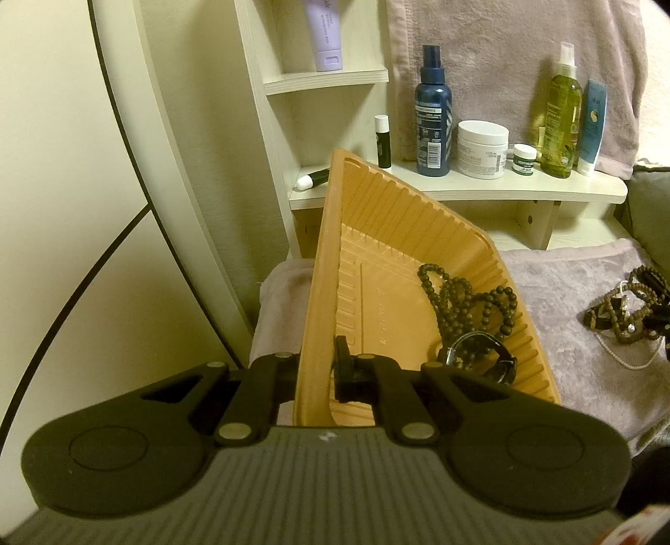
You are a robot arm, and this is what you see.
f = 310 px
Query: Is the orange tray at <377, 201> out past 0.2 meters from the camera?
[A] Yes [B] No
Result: [A] Yes
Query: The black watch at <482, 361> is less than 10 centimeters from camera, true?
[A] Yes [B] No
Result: [B] No
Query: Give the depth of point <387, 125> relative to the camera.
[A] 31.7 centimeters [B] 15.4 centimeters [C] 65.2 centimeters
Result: [A] 31.7 centimeters
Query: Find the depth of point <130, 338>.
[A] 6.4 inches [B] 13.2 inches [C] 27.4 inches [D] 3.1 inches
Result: [B] 13.2 inches
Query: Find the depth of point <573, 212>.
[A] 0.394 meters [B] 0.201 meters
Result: [A] 0.394 meters
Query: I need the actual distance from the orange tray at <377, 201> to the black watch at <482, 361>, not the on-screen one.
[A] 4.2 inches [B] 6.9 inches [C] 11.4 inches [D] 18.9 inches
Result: [B] 6.9 inches
